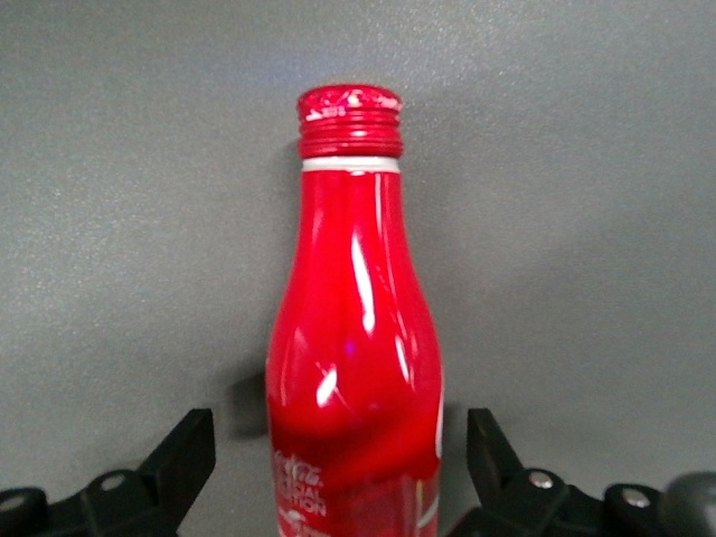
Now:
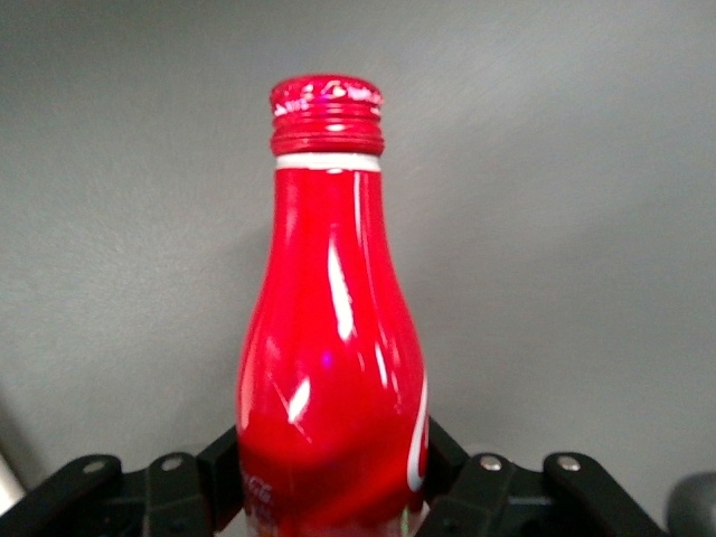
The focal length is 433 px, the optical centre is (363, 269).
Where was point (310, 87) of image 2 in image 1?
moved
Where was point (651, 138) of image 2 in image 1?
out of view
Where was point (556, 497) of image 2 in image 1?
on the gripper
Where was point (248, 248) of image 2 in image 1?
[255, 188]
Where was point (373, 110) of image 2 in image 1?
moved
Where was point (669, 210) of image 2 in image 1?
out of view
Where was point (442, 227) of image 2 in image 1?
[548, 159]
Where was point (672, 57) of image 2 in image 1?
out of view
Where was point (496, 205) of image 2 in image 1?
[629, 126]
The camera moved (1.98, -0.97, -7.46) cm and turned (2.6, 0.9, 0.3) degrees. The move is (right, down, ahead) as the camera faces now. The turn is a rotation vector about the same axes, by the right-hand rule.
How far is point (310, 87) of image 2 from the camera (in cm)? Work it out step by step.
In image 1: it moved, so can't triangulate
Estimated depth ≈ 10.4 cm
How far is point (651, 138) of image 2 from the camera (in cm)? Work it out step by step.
In image 1: out of view, so can't triangulate
Estimated depth ≈ 23.1 cm
